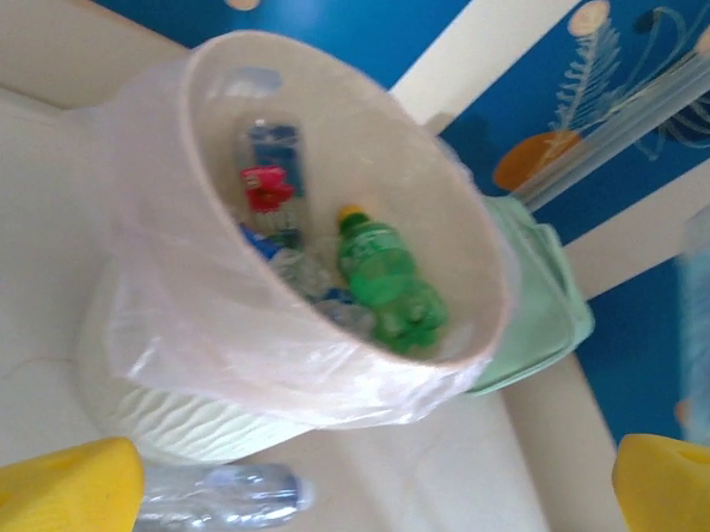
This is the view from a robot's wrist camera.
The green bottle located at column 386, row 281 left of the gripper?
No
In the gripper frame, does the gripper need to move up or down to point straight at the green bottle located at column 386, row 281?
down
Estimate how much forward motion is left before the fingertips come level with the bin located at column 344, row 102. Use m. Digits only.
0.349
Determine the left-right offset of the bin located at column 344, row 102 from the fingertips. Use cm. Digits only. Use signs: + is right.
-2.4
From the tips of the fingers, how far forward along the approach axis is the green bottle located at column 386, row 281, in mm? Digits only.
266
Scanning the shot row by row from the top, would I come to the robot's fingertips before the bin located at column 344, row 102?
No
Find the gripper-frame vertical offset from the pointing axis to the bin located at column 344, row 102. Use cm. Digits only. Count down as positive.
-4.1
